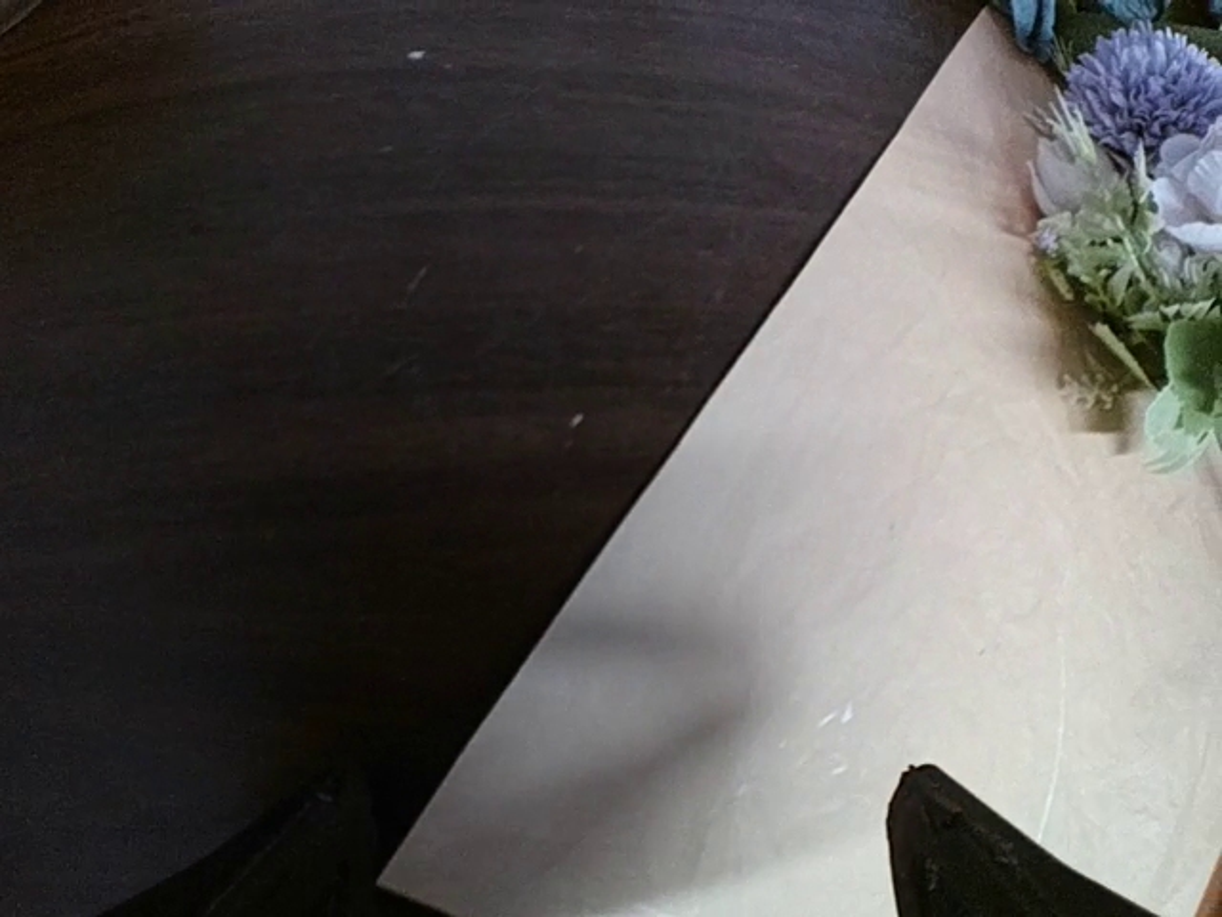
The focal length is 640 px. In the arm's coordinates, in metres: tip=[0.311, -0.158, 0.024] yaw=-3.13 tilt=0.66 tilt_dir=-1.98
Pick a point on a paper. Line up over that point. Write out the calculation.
Paper: pixel (884, 568)
Spot straight below the gripper: (608, 784)
Gap right in the picture ≈ 0.060 m
Gap up in the picture ≈ 0.039 m
Picture right, in the arm's axes = (cos(yaw), sin(yaw)) = (cos(-3.13), sin(-3.13)) = (-1.000, -0.012)
Picture up, in the arm's axes = (-sin(yaw), cos(yaw)) = (0.012, -1.000)
Move = gap right × picture right + gap up × picture up = 0.060 × (-1.000, -0.012) + 0.039 × (0.012, -1.000) = (-0.060, -0.040) m
New position = tip + move = (0.311, -0.158) + (-0.060, -0.040) = (0.251, -0.198) m
Distance to move = √((-0.060)² + (-0.040)²) = 0.072 m
Lined up before moving (within 0.02 m)? 0.072 ≥ 0.02, so no
